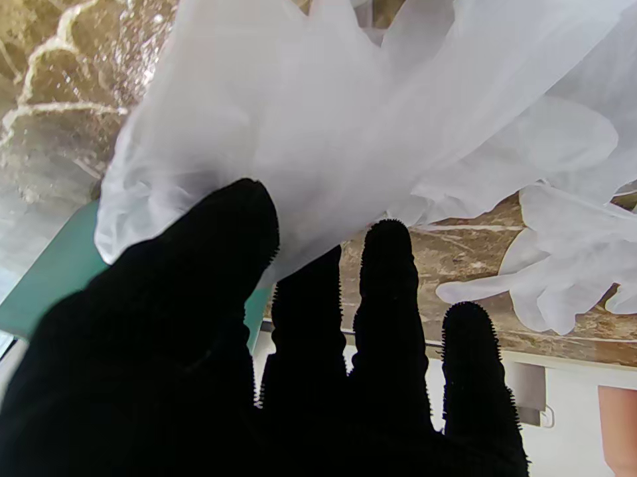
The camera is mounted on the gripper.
Query: Find the depth of the point at (526, 330).
Result: about 37.1 centimeters
Query: Tell me the distance between the camera and the point at (568, 383).
Result: about 45.0 centimeters
Query: What distance separates the point at (550, 339) from the camera?
Result: about 38.6 centimeters
Query: how far the point at (568, 383) from the point at (596, 389)
Result: about 2.6 centimeters
Query: Identify whichever of the point at (596, 389) and the point at (81, 74) lies farther from the camera.
Result: the point at (596, 389)
Query: What's the depth to the point at (50, 261)?
Result: about 31.6 centimeters
Query: How far is the point at (612, 403) from me, looking through this camera?
Result: about 42.3 centimeters
